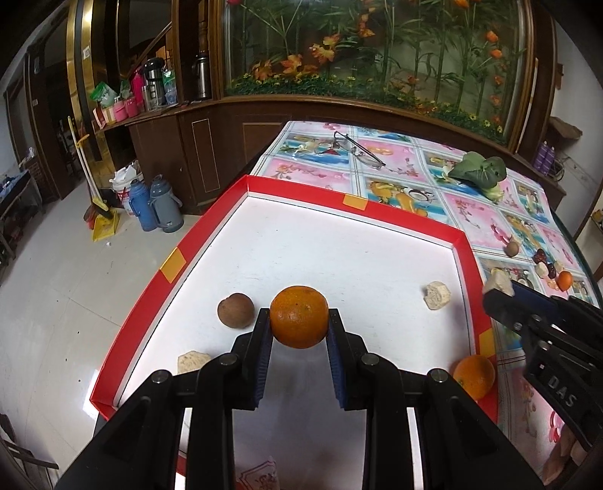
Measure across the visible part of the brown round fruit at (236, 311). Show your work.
Real size ≈ 2.5 cm
Endpoints: (220, 322), (253, 302)
Size in the image = √((253 - 220)² + (322 - 302)²) = 39 px
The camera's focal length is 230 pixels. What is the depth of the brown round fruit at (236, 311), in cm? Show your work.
Depth = focal length · real size / size in the image = 230 · 2.5 / 39 = 14.7 cm
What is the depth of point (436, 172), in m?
0.369
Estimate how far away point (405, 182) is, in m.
0.324
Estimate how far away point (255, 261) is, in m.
0.190
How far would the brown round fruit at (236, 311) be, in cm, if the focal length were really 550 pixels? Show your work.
Depth = focal length · real size / size in the image = 550 · 2.5 / 39 = 35.3 cm
